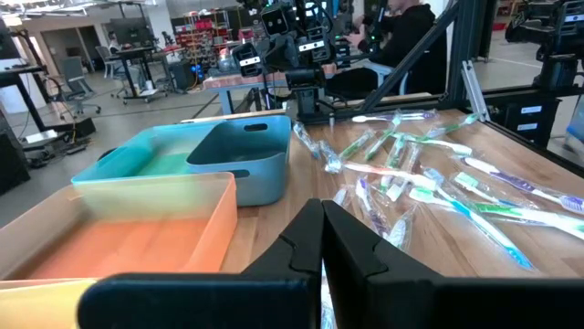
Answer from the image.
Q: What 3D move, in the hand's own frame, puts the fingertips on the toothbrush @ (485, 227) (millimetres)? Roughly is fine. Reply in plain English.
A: Move the gripper 200 mm to the right, 116 mm down and 184 mm forward.
